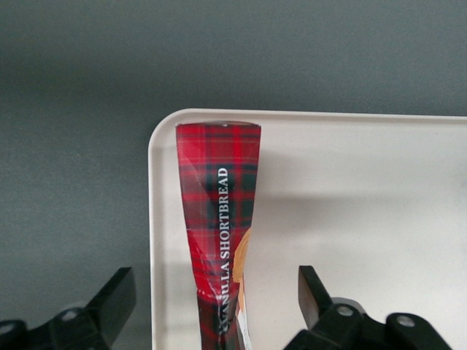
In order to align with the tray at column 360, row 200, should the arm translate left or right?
right
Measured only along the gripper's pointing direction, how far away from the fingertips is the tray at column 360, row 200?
9 centimetres
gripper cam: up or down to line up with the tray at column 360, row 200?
up
